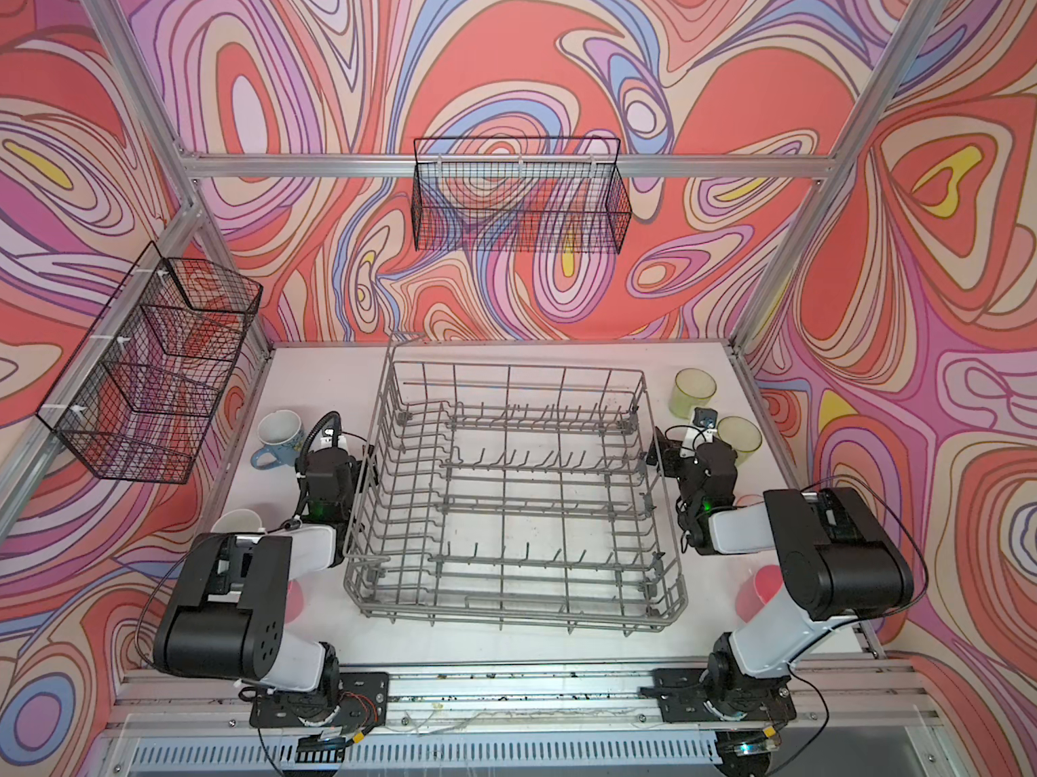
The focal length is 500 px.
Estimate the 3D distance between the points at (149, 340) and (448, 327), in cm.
64.2
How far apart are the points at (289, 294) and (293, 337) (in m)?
0.140
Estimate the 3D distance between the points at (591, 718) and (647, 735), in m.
0.081
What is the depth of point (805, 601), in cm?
49.6
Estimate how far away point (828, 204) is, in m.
0.972
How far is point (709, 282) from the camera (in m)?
1.165
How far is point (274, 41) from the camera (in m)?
0.793
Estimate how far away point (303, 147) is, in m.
0.920
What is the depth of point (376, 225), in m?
1.046
